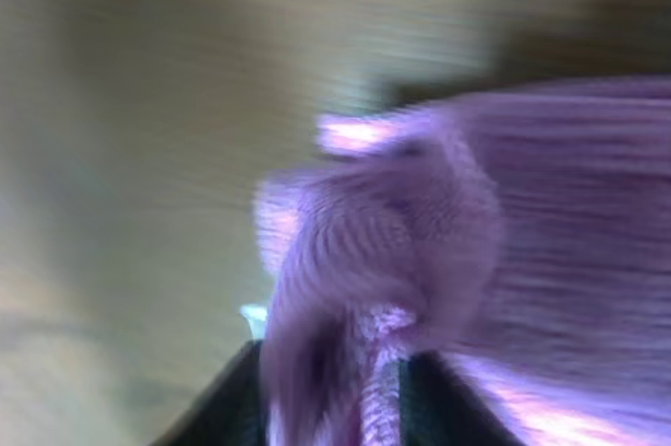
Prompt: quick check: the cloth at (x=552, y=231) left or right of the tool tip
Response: right

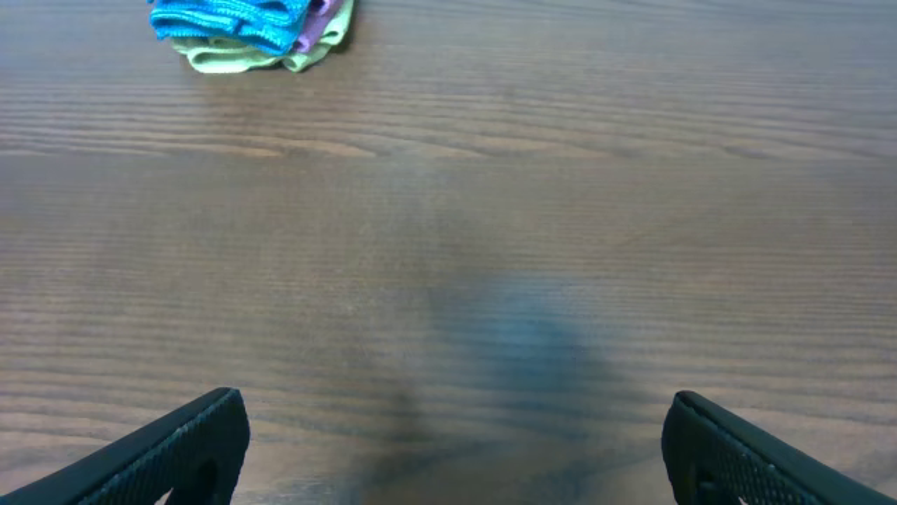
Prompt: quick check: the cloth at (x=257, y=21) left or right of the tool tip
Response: left

